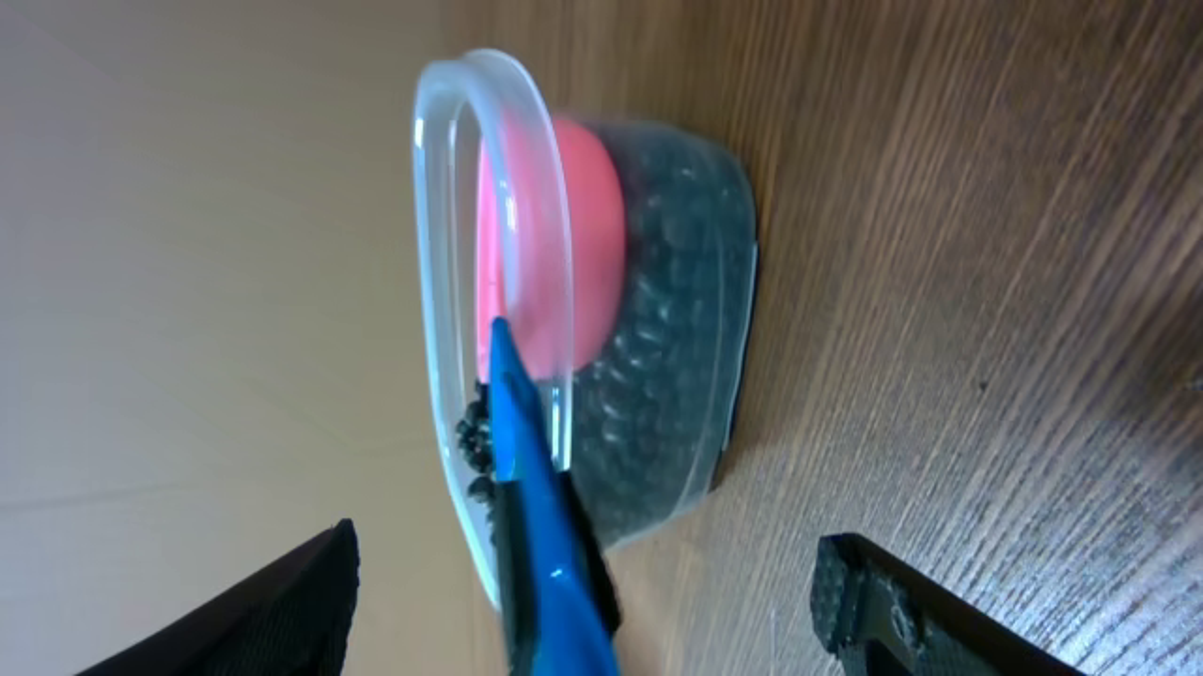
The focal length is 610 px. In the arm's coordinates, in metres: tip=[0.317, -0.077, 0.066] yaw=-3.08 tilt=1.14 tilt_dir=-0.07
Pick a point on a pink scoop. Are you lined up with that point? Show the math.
Pink scoop: pixel (591, 177)
Going straight down, the gripper lands at: (935, 459)
Gap right in the picture ≈ -0.068 m
Gap up in the picture ≈ 0.054 m
Picture right, in the arm's axes = (cos(yaw), sin(yaw)) = (cos(-3.08), sin(-3.08)) = (-0.998, -0.062)
Picture up, in the arm's axes = (-sin(yaw), cos(yaw)) = (0.062, -0.998)
Move = gap right * picture right + gap up * picture up = -0.068 * (-0.998, -0.062) + 0.054 * (0.062, -0.998) = (0.071, -0.050) m
Target = tip + move = (0.317, -0.077) + (0.071, -0.050) = (0.388, -0.127) m
Length of the move = sqrt(0.071^2 + (-0.050)^2) = 0.087 m
Lined up (within 0.02 m)? 0.087 >= 0.02, so no
